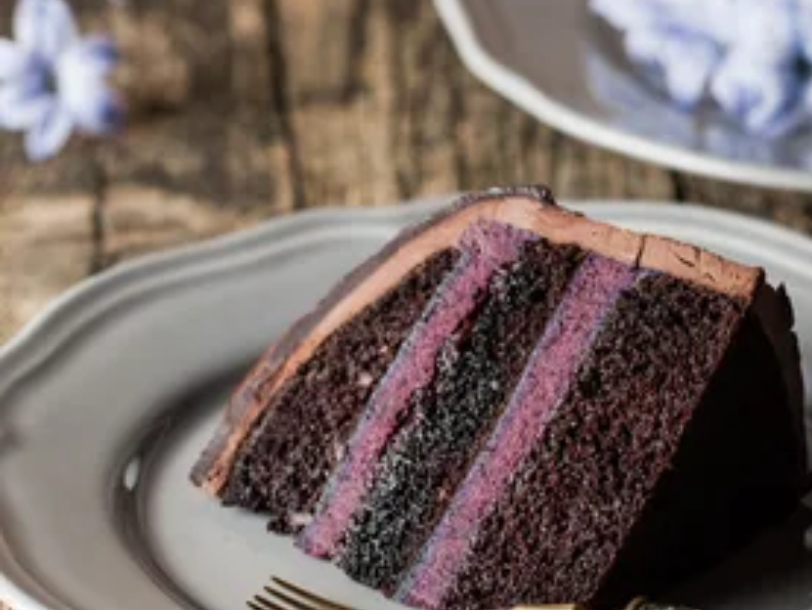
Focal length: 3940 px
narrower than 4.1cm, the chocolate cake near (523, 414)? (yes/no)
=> No
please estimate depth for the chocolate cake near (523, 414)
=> 819mm
